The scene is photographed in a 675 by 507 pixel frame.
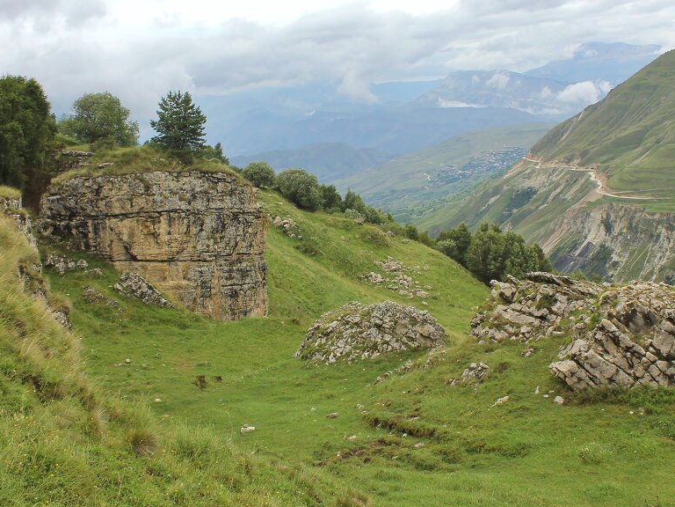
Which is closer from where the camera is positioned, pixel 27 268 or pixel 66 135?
pixel 27 268

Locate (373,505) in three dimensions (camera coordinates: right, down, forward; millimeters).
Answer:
(953, 6425, 13564)

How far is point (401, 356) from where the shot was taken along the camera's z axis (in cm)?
2817

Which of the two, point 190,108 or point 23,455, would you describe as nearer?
point 23,455

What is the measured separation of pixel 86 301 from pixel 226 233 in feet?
32.9

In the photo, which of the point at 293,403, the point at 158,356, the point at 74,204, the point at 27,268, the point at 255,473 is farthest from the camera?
the point at 74,204

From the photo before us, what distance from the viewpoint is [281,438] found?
20.3 m

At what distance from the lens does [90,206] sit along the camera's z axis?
127 ft

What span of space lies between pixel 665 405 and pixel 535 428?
4353mm

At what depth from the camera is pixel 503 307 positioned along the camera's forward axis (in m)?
25.2

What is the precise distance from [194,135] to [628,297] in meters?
31.6

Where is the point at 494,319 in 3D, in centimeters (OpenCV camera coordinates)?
(743, 314, 2483)

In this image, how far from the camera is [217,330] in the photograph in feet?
120

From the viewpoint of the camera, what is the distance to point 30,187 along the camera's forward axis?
40.6 meters

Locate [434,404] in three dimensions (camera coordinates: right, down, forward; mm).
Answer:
(3843, 5930, 20785)

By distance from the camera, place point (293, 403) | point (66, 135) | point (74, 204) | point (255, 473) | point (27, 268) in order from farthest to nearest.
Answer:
point (66, 135) → point (74, 204) → point (293, 403) → point (27, 268) → point (255, 473)

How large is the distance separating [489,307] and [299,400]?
10263 mm

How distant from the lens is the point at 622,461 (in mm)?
15131

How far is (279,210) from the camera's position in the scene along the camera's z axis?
68273 millimetres

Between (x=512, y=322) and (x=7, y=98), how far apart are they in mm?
33541

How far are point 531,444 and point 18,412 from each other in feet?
46.2

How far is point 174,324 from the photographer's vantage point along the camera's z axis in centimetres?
3644

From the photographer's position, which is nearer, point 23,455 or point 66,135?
point 23,455
